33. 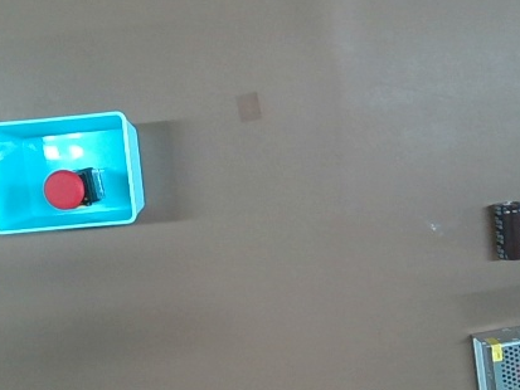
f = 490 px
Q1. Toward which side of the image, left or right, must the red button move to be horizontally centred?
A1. right

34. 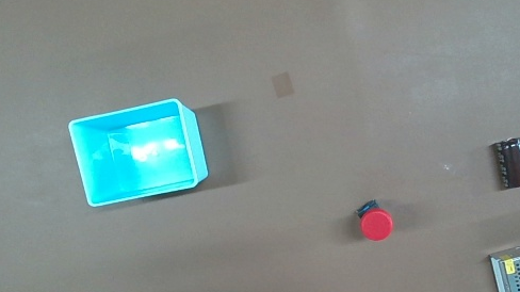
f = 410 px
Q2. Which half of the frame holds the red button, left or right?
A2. right

